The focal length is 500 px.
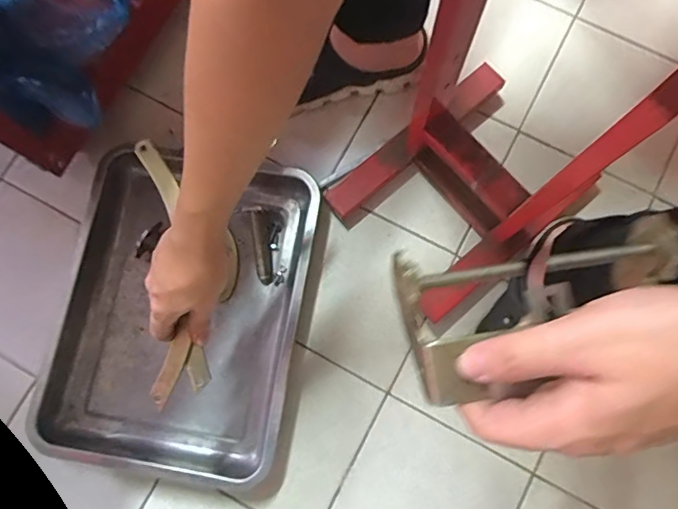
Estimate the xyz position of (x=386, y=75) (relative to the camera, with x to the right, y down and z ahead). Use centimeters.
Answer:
(6.3, -24.0, 67.0)

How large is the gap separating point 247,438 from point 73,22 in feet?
1.69

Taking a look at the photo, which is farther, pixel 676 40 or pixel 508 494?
pixel 676 40

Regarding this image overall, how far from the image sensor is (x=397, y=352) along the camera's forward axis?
0.64 metres

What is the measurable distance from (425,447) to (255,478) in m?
0.21

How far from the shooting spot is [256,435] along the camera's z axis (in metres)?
0.60

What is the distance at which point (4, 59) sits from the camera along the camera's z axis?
1.718ft

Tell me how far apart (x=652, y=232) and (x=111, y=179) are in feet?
1.97

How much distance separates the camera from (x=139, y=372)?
623 millimetres

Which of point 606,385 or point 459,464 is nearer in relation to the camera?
point 606,385

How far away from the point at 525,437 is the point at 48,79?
1.935 ft

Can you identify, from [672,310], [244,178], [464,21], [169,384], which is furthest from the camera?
[169,384]

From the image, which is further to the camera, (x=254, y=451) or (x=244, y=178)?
(x=254, y=451)

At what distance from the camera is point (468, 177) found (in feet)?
1.87

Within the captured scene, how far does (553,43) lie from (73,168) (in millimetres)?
681

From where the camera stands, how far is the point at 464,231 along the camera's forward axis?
665mm

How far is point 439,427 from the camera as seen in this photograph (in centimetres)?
61.8

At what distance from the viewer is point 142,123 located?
666mm

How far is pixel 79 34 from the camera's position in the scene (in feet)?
1.80

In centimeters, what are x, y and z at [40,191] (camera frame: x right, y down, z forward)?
(-39.8, -8.4, 66.7)

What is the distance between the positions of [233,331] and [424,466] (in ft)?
0.95

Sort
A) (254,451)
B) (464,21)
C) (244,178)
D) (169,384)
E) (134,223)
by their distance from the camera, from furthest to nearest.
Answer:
(134,223) → (254,451) → (169,384) → (464,21) → (244,178)

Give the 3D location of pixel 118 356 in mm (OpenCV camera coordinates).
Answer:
(-275, 128, 625)
